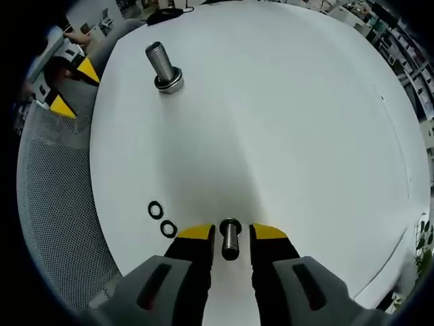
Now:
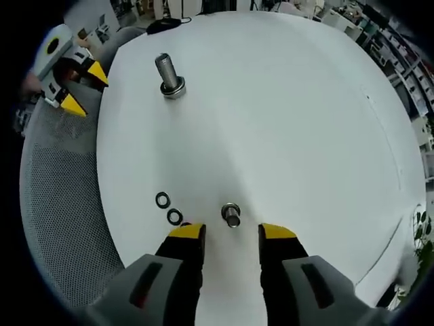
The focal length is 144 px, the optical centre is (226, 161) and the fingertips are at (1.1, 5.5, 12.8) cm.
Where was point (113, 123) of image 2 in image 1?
[107, 121]
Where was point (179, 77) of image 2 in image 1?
[175, 68]
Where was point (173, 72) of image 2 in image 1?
[168, 62]
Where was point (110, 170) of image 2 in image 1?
[103, 172]
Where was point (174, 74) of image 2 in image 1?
[169, 64]
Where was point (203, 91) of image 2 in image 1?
[204, 84]
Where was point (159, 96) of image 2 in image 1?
[154, 90]
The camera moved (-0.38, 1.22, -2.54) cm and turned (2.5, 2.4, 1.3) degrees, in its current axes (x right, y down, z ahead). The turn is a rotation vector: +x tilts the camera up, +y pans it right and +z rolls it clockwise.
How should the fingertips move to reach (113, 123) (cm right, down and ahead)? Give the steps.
Match in image 1: (107, 121)
Lens distortion: too large to triangulate
Depth ~ 17.6 cm
Right of the camera ~ -18.6 cm
Down from the camera ~ -6.2 cm
Offset = (right, down, depth) - fingertips = (-18.6, -6.2, 17.6) - (1.1, 5.5, 12.8) = (-19.7, -11.7, 4.8) cm
If I closed now, would that point be between the fingertips? no
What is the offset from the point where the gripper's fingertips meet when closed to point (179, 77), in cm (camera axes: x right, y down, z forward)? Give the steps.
Match in image 1: (175, 68)
Lens distortion: too large to triangulate
Depth ~ 16.8 cm
Right of the camera ~ -6.6 cm
Down from the camera ~ -11.7 cm
Offset = (right, down, depth) - fingertips = (-6.6, -11.7, 16.8) - (1.1, 5.5, 12.8) = (-7.7, -17.2, 4.0) cm
If I closed now, would that point be between the fingertips? no
